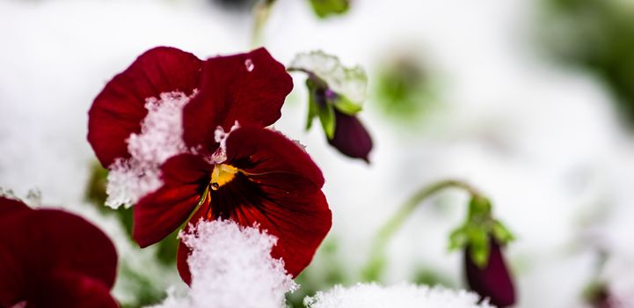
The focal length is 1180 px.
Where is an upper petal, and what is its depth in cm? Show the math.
Location: (134, 96)
Opposite edges: (91, 143), (183, 51)
Span in the image = √((183 - 91)² + (143 - 51)²) = 130 px
Physical span ≈ 2.3 cm
Depth = focal length · physical span / span in the image = 1180 · 2.3 / 130 = 20.9 cm
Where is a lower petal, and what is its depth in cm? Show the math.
Location: (171, 199)
Opposite edges: (139, 245), (200, 157)
Span in the image = √((200 - 139)² + (245 - 157)²) = 107 px
Physical span ≈ 1.9 cm
Depth = focal length · physical span / span in the image = 1180 · 1.9 / 107 = 21.0 cm
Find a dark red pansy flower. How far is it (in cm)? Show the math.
Location: (214, 150)
Opposite edges: (116, 76), (325, 234)
Span in the image = √((325 - 116)² + (234 - 76)²) = 262 px
Physical span ≈ 4.7 cm
Depth = focal length · physical span / span in the image = 1180 · 4.7 / 262 = 21.2 cm
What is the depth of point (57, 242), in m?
0.187
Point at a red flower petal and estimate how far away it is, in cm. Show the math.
Location: (271, 196)
Opposite edges: (234, 131), (309, 261)
Span in the image = √((309 - 234)² + (261 - 131)²) = 150 px
Physical span ≈ 2.8 cm
Depth = focal length · physical span / span in the image = 1180 · 2.8 / 150 = 22.0 cm
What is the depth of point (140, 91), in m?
0.203
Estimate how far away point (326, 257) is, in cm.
32.3
